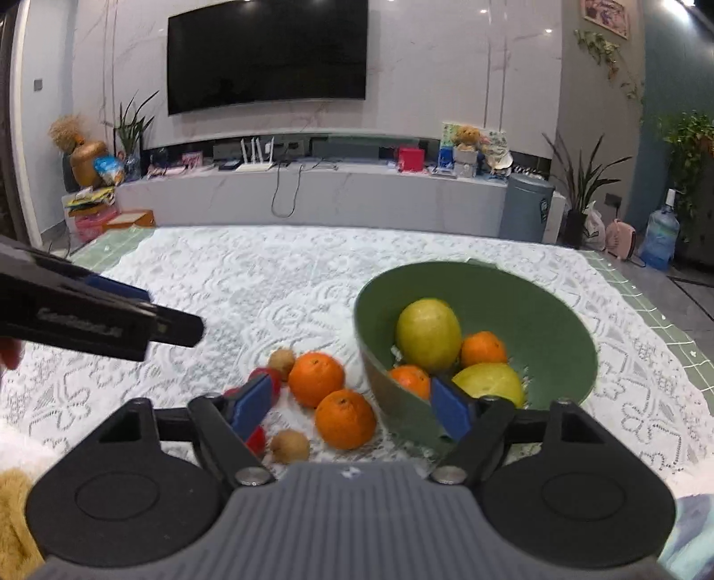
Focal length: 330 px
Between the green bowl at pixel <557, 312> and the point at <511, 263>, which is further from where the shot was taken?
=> The point at <511, 263>, I'd say.
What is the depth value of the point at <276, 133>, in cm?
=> Looks like 175.3 cm.
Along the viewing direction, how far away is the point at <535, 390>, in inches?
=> 10.5 in.
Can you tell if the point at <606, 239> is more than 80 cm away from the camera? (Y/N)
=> Y
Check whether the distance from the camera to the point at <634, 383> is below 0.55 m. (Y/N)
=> Y
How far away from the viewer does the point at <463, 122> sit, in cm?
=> It's 165.8 cm away.
